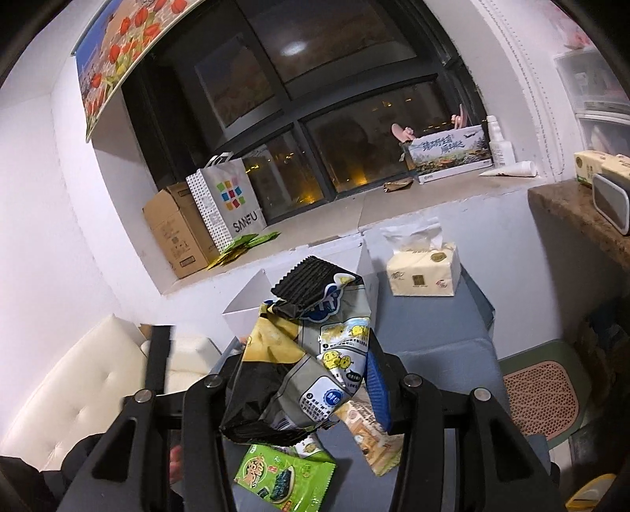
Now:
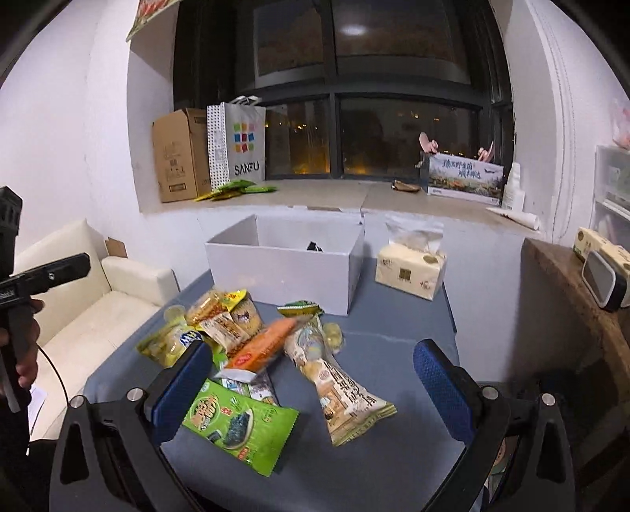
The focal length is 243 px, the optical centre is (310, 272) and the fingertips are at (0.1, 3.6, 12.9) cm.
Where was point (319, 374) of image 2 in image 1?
[348, 415]
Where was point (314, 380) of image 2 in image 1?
[345, 421]
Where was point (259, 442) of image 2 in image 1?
[300, 496]
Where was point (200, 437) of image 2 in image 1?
[252, 493]
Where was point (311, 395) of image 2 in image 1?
[346, 434]
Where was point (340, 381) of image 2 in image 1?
[368, 416]
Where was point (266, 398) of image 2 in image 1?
[309, 445]
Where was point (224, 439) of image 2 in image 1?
[271, 494]
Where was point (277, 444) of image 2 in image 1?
[317, 494]
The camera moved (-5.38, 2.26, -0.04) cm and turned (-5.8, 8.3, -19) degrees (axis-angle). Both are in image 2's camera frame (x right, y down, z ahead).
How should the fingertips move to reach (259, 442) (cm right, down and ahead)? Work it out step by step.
Same point in image 1: (300, 496)
Lens distortion: too large to triangulate
Depth ≈ 18.9 cm
Right of the camera ≈ -4.9 cm
Down from the camera ≈ 16.5 cm
Offset = (right, down, depth) - fingertips = (-4.9, 16.5, 18.9) - (0.1, 3.6, 12.9) = (-5.0, 12.9, 6.0) cm
Between the fingers? no
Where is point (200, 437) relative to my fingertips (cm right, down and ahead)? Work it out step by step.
Same point in image 1: (252, 493)
Lens distortion: too large to triangulate
Depth ≈ 21.9 cm
Right of the camera ≈ -13.1 cm
Down from the camera ≈ 19.7 cm
Offset = (right, down, depth) - fingertips = (-13.1, 19.7, 21.9) - (0.1, 3.6, 12.9) = (-13.2, 16.1, 9.0) cm
Between the fingers? no
